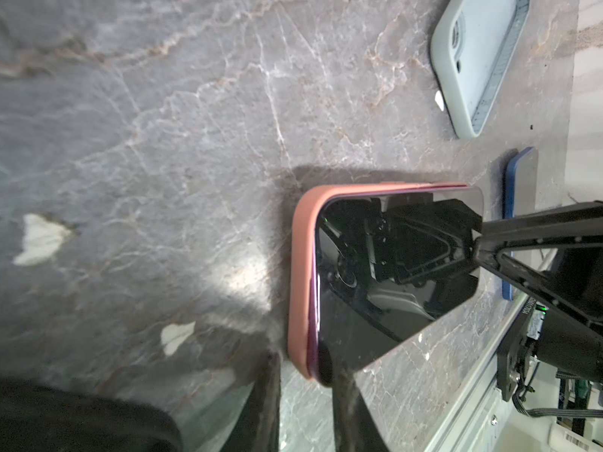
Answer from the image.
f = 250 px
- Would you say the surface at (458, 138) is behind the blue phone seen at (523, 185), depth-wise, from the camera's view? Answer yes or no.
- no
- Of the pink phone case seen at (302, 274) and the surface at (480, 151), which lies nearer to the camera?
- Depth-wise, of the pink phone case seen at (302, 274) and the surface at (480, 151), the nearer is the pink phone case seen at (302, 274).
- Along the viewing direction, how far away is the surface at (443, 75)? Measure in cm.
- The surface at (443, 75) lies at roughly 14.5 cm from the camera.
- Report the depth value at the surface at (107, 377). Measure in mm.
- The surface at (107, 377) sits 70 mm from the camera.
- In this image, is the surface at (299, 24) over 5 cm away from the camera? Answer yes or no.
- yes
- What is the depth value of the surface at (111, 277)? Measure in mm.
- The distance between the lens and the surface at (111, 277) is 68 mm.
